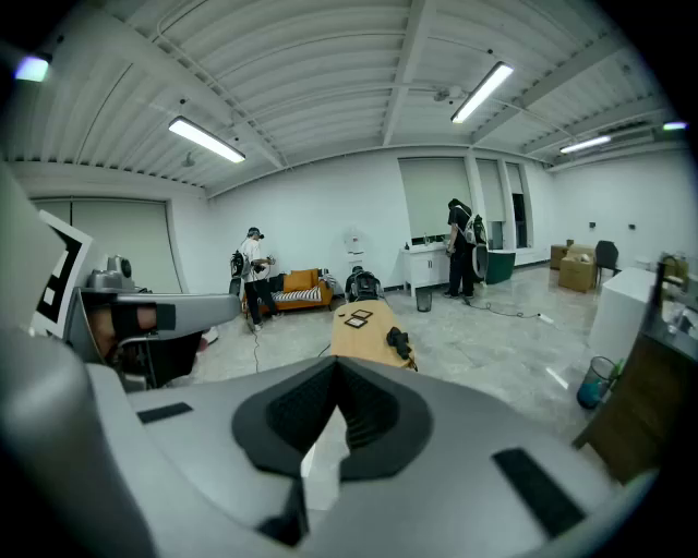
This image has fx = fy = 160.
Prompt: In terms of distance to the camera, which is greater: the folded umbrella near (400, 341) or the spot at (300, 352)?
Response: spot at (300, 352)

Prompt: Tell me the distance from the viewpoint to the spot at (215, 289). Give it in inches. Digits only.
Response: 114.0

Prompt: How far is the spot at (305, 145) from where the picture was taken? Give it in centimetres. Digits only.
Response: 226.2

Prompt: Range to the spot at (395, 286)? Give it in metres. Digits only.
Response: 2.989

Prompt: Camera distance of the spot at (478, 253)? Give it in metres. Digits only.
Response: 1.832

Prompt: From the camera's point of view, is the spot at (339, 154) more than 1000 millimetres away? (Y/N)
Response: Y

